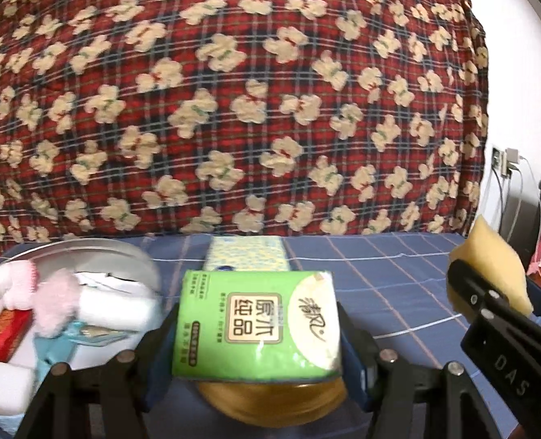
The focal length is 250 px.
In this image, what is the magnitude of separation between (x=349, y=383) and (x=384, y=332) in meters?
0.20

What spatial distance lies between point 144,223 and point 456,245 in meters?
0.71

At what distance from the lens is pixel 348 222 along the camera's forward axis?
20.43 inches

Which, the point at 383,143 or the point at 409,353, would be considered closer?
the point at 409,353

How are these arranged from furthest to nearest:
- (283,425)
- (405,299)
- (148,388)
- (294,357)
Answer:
(405,299), (283,425), (294,357), (148,388)

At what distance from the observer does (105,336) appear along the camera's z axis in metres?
0.16

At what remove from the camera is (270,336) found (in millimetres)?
87

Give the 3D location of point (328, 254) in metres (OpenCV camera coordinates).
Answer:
(0.101, 0.059, 0.419)

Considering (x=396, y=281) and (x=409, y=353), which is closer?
(x=409, y=353)

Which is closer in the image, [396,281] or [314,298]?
[314,298]

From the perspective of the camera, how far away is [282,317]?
0.09 metres

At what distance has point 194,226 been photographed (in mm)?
446

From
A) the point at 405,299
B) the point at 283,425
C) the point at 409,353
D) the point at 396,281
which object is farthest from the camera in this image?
the point at 396,281

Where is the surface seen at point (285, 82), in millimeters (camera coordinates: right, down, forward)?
(28, -238, 382)

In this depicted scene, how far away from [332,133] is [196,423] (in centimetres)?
46.9

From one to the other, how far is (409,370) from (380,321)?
0.22 meters

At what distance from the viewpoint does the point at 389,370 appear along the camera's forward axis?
0.208 ft

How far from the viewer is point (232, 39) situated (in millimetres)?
330

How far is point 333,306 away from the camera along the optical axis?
3.82 inches

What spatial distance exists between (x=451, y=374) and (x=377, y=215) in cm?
50.8

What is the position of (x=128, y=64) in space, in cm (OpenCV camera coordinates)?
(-22.8, -26.8, 30.2)

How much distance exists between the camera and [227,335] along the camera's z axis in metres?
0.09

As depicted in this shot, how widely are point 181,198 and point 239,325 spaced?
0.36 m
